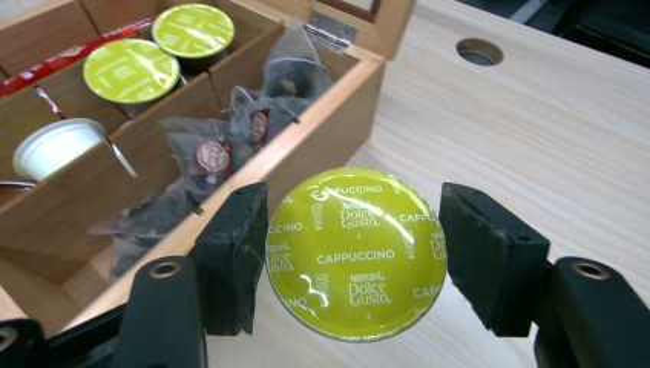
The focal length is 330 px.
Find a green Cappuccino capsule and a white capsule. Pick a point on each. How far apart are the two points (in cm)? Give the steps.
Green Cappuccino capsule: at (353, 256), depth ≈ 8.6 cm
White capsule: at (59, 144), depth ≈ 19.1 cm
Gap across the image ≈ 16.7 cm
Depth gap = 19.1 - 8.6 = 10.5 cm
Distance = √(gap across the image² + depth gap²) = √(16.7² + 10.5²) = 19.7 cm
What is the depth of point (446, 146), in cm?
27.4
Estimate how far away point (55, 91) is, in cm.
19.9
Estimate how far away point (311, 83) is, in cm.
21.7
